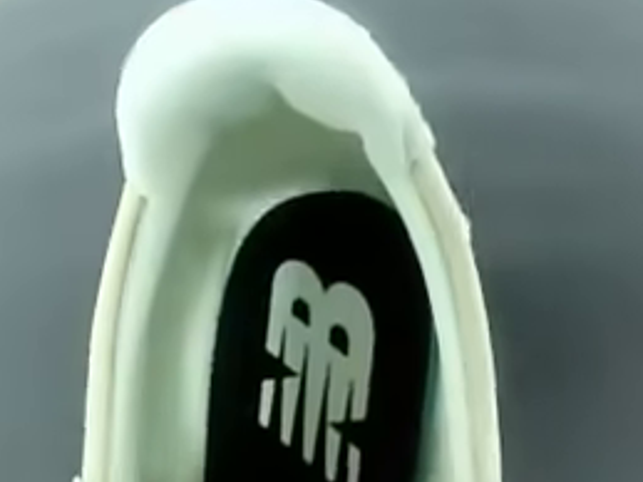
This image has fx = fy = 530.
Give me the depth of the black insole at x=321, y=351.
12.5 cm.
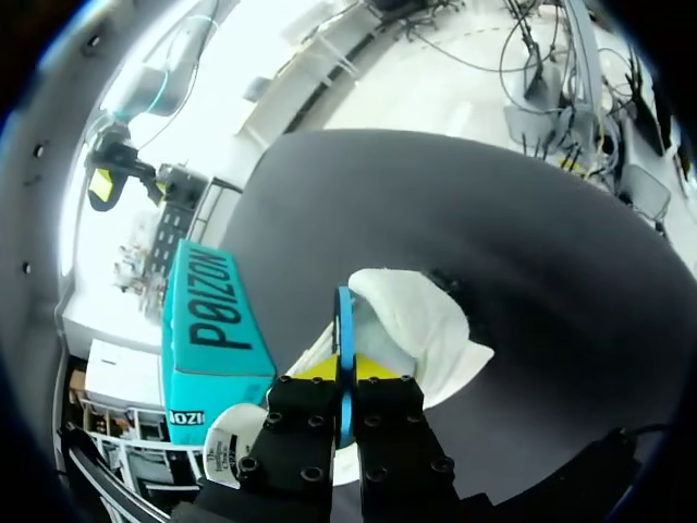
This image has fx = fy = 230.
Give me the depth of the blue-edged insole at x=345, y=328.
11.5 cm.
